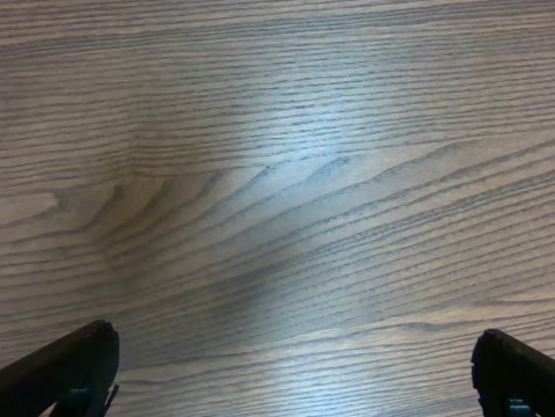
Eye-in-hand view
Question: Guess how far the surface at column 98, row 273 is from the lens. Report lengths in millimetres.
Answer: 244 millimetres.

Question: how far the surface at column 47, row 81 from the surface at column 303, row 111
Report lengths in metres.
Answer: 0.155 metres.

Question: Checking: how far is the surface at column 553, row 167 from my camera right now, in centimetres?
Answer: 26.4 centimetres.

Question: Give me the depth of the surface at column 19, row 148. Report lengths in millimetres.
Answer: 232 millimetres.

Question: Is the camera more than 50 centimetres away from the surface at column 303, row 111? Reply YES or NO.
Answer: NO.

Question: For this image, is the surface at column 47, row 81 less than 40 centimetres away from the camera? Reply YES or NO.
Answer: YES.

